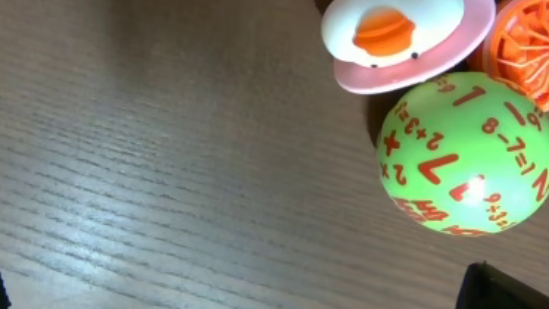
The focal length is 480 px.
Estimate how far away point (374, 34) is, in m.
0.172
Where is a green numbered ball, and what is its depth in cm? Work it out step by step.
Location: (465, 143)
Edges: (400, 100), (533, 211)
Size in the image = √((533 − 400)² + (211 − 100)²) = 173 px
Physical size ≈ 6.1 cm
Distance = focal length × physical size ÷ size in the image = 480 × 6.1 ÷ 173 = 16.9 cm
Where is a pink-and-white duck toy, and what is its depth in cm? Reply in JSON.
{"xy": [411, 13], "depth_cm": 16.7}
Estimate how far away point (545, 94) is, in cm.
20.1
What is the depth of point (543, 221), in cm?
24.2
